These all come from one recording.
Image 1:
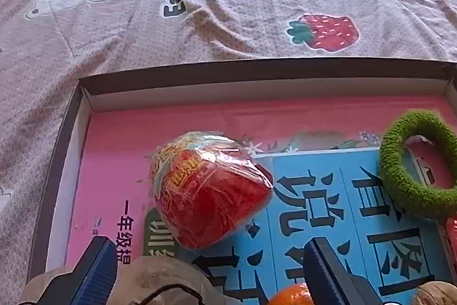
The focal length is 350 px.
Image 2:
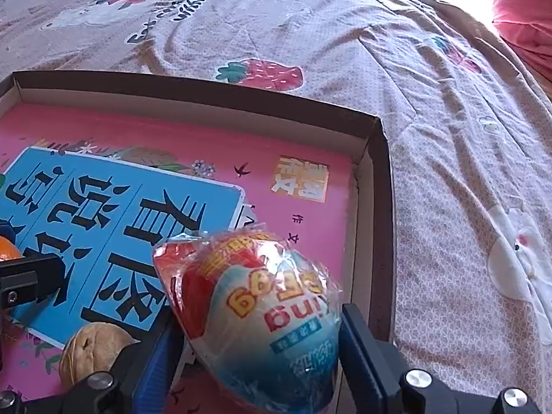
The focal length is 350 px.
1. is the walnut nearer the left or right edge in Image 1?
Right
